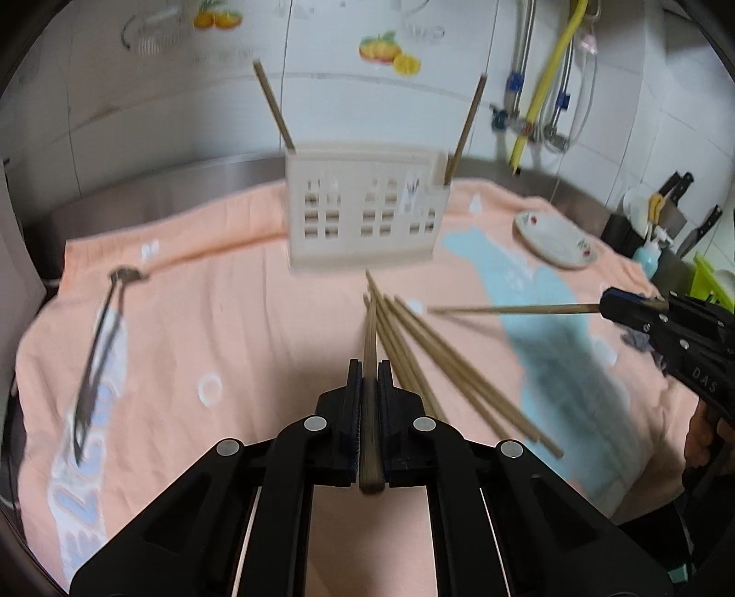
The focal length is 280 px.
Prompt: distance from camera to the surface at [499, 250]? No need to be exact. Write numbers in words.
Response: Forty-three centimetres.

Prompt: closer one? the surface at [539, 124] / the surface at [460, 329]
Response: The surface at [460, 329].

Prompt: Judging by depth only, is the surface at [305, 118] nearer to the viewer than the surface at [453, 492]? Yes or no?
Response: No.

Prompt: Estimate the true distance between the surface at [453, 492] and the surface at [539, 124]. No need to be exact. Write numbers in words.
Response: Sixty-three centimetres.

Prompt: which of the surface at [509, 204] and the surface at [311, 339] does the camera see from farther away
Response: The surface at [509, 204].

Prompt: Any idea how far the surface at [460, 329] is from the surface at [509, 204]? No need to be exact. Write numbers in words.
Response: Thirty-six centimetres.

